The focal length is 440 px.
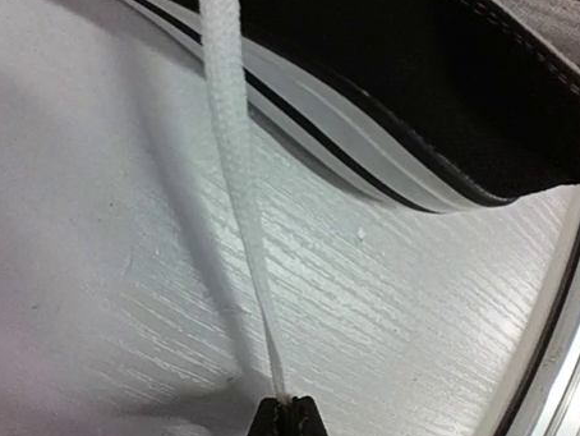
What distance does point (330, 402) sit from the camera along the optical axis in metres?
0.107

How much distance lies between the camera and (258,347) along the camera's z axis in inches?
3.92

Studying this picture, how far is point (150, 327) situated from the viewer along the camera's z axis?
0.294 ft

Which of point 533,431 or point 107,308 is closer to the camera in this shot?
point 107,308

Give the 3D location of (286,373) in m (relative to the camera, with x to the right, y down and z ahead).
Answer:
(-0.001, 0.038, 0.102)

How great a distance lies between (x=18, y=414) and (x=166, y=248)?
5.3 centimetres

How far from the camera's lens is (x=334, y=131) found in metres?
0.085

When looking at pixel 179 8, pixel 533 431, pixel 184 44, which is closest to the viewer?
pixel 179 8

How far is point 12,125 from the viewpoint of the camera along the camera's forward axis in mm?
77

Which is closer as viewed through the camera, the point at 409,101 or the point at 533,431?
the point at 409,101

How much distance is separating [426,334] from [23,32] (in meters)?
0.129

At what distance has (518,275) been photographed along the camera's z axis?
0.444 ft

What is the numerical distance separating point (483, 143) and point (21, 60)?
0.099m

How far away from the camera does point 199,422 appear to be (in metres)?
0.094

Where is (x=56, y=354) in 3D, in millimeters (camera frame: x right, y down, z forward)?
(-50, 30, 82)

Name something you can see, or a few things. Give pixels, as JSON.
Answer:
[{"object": "white lace", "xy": [229, 147]}]

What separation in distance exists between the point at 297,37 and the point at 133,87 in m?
0.040

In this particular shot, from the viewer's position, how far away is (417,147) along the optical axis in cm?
8.0
